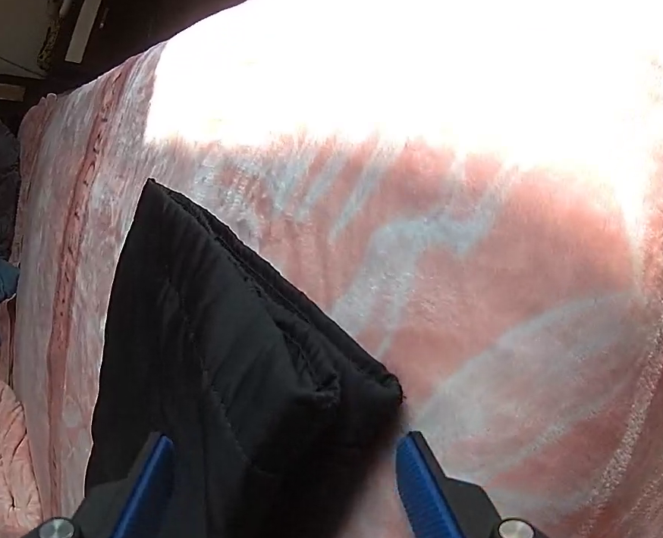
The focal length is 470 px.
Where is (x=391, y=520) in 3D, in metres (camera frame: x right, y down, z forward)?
(0.019, 0.071, 0.118)

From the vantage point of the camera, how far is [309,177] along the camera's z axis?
0.564ft

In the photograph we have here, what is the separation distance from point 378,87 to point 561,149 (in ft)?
0.232

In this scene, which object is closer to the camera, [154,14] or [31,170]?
[31,170]

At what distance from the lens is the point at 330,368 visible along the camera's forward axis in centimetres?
12.6

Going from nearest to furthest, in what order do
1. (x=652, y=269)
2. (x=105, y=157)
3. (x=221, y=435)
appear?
(x=652, y=269), (x=221, y=435), (x=105, y=157)

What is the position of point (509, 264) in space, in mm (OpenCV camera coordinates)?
(44, -2, 109)

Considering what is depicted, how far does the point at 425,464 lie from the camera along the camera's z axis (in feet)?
0.314

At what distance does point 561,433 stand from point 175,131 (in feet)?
0.944

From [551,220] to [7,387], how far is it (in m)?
1.353

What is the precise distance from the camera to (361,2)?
0.549 feet

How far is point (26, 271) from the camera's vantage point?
103.2 cm

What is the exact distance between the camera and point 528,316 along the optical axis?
4.09 inches

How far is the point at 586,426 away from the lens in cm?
9.1

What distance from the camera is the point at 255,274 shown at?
0.167 metres

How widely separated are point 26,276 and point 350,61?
117.4 centimetres

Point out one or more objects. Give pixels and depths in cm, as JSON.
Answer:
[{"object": "pants", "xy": [208, 377], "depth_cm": 15.8}, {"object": "bedspread", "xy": [549, 301], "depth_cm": 10.1}]

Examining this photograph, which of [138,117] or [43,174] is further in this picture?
[43,174]
